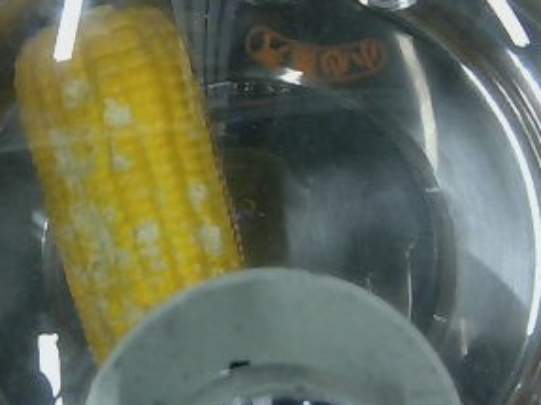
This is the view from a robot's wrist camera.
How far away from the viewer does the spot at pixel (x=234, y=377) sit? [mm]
roughly 146 mm
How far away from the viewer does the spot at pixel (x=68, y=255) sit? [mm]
roughly 241 mm
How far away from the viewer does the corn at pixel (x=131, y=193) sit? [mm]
roughly 231 mm
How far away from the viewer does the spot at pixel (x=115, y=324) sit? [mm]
roughly 240 mm
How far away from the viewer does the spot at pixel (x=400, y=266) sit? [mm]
roughly 285 mm
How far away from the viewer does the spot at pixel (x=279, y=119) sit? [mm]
roughly 273 mm
